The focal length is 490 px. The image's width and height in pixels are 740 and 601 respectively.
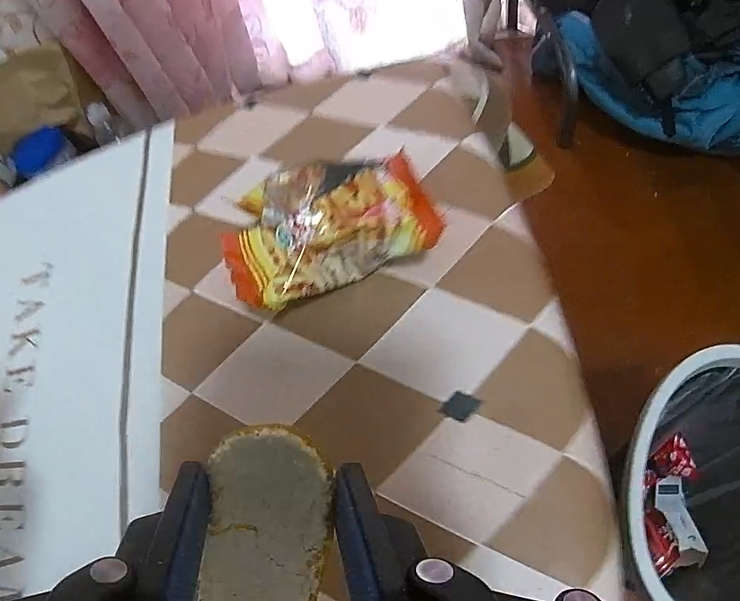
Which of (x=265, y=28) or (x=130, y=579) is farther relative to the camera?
(x=265, y=28)

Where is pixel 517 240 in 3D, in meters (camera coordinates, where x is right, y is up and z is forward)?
(0.075, 0.031, 0.243)

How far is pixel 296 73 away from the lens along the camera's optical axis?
991mm

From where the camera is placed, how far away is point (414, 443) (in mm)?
202

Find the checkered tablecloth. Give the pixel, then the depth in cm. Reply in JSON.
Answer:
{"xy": [354, 368], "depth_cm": 22.2}

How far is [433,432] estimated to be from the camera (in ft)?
0.666

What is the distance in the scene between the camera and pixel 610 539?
0.176m

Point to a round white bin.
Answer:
[726,487]

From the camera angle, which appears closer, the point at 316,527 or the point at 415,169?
the point at 316,527

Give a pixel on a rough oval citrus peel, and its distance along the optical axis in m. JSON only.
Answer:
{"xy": [262, 551], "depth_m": 0.105}

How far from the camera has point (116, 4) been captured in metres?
0.601

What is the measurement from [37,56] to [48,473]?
93.1 cm

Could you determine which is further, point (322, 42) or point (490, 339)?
point (322, 42)

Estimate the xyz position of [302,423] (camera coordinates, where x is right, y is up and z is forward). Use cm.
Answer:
(-2.9, -5.4, 21.2)

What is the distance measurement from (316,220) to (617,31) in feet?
2.400

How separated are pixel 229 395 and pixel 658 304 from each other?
684 mm

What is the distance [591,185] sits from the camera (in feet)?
2.585

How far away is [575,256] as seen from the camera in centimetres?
72.8

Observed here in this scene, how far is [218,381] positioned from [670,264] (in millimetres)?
744

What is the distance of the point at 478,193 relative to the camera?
259 millimetres
